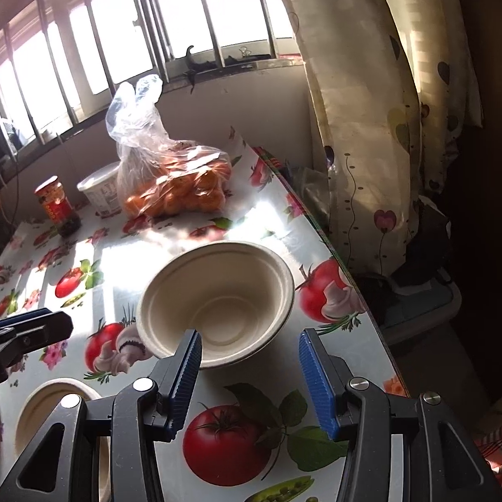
> Would a ruler show the beige bowl at pixel (233, 291) as wider than 2.7 inches? Write 1 for yes and 0 for no.
1
> closer to camera: the big printed tomato at pixel (222, 453) or the sauce jar?
the big printed tomato
> For the log: distance between the sauce jar at pixel (50, 193) and the big printed tomato at pixel (222, 453)? (in inches)
roughly 22.3 inches
